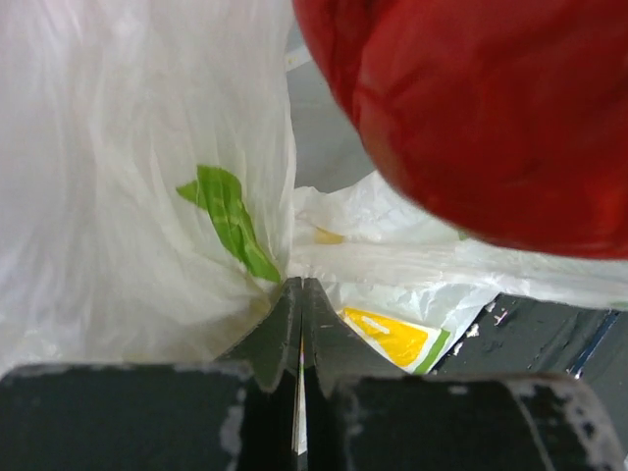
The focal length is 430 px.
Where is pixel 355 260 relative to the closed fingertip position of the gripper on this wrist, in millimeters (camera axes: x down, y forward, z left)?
(-10, 3, -19)

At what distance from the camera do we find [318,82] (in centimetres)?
20.7

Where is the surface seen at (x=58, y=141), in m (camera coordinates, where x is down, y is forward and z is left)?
(-0.035, 0.158, 0.097)

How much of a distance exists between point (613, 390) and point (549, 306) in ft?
0.192

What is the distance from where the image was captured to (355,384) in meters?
0.033

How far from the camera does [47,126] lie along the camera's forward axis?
15.8 centimetres

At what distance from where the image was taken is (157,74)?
0.538ft

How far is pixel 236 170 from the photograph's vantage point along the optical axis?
0.152 m

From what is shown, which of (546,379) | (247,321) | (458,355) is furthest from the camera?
(458,355)

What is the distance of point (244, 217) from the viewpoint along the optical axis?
0.146 metres

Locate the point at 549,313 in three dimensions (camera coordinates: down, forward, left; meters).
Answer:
(0.042, 0.231, -0.128)

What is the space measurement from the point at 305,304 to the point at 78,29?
0.140 m

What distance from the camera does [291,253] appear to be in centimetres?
14.8

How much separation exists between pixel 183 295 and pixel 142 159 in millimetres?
56

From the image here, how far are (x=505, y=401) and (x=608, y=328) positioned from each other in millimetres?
259

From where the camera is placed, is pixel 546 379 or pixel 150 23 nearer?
pixel 546 379

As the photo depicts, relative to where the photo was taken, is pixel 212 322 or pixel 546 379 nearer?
pixel 546 379

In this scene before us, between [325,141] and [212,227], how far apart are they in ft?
0.270

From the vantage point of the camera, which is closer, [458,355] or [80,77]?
[80,77]

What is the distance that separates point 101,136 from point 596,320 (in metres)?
0.265

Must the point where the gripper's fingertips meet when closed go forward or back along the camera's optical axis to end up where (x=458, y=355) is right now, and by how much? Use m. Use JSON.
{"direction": "forward", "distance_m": 0.063}

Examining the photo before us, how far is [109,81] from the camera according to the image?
0.538ft

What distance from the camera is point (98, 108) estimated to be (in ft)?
0.536

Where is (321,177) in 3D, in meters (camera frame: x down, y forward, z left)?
(-0.028, 0.202, -0.003)

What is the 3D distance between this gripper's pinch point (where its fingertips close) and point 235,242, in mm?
28

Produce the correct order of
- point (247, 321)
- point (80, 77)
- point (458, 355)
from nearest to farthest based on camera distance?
1. point (247, 321)
2. point (80, 77)
3. point (458, 355)

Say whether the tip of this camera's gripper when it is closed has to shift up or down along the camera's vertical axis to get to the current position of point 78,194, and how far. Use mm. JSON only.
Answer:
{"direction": "up", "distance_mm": 34}
